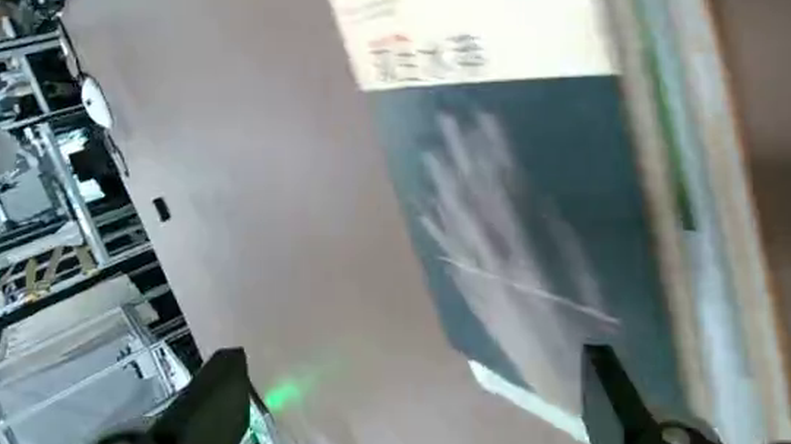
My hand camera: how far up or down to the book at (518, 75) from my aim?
7.5 cm up.
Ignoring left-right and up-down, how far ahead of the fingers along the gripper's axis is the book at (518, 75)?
5.4 cm.
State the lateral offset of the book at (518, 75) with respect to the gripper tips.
3.2 cm right.
